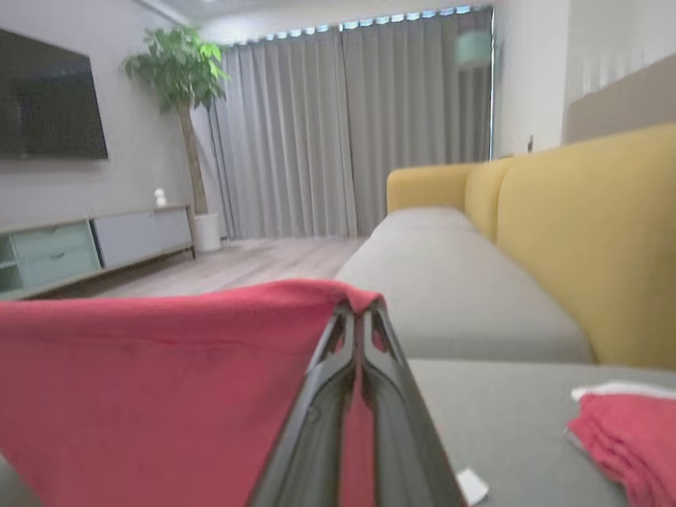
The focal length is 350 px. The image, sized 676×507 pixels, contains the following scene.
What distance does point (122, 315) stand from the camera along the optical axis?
136mm

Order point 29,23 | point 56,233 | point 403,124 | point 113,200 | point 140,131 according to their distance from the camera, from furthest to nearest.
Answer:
point 403,124 > point 140,131 > point 113,200 > point 29,23 > point 56,233

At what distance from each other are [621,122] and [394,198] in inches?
72.40

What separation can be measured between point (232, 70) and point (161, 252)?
2223 mm

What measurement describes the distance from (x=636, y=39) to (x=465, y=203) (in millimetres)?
1290

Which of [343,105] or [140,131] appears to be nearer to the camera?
[140,131]

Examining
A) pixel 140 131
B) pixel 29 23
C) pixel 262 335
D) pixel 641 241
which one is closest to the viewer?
pixel 262 335

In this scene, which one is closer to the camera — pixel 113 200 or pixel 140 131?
pixel 113 200

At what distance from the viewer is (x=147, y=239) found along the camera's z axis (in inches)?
104.01

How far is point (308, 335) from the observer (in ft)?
0.390

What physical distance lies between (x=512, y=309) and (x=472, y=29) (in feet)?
11.566

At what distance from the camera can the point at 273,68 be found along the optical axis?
3746mm

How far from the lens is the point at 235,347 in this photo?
0.419ft

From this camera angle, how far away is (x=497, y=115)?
3089 mm

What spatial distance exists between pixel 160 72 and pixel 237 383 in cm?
359.5

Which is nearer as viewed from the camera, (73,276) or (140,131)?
(73,276)

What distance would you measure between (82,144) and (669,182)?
304.0 centimetres

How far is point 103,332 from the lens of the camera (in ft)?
0.461

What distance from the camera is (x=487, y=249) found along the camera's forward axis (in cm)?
113.1

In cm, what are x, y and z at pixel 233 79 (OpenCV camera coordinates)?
(-110.6, -184.7, 387.2)

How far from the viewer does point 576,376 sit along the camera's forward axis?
0.384 m

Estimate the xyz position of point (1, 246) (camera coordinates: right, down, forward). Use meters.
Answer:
(-1.683, -0.038, 1.765)

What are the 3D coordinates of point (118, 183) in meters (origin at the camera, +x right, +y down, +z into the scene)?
(-1.717, -0.546, 2.829)
